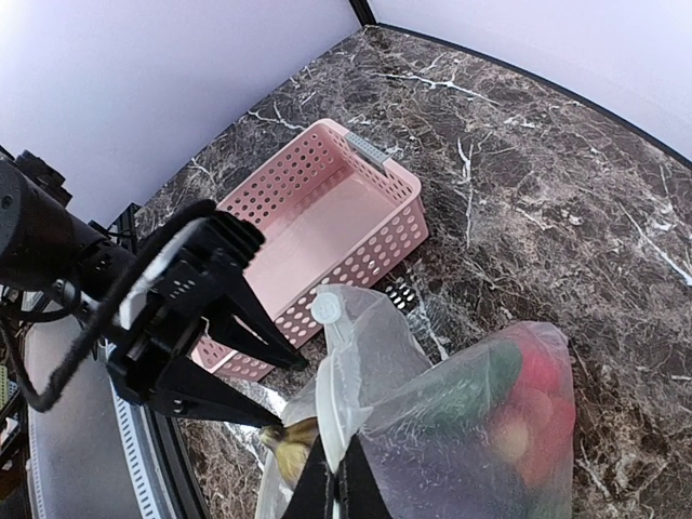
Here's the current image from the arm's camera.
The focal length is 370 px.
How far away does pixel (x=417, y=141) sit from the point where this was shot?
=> Pixel (x=417, y=141) sits about 49.1 cm away.
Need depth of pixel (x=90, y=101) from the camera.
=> That's 60.1 cm.
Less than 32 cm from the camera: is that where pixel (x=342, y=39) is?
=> no
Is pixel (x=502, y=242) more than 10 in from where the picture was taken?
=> yes
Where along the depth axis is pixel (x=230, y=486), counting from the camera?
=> Pixel (x=230, y=486) sits about 36.0 cm away.
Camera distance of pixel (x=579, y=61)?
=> About 38.1 cm.
